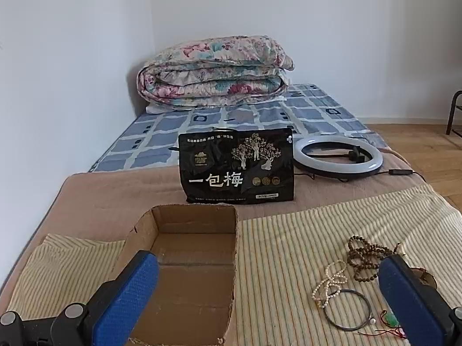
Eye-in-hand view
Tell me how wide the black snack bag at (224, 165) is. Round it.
15cm

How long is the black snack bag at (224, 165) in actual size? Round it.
24cm

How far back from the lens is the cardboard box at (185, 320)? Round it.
33cm

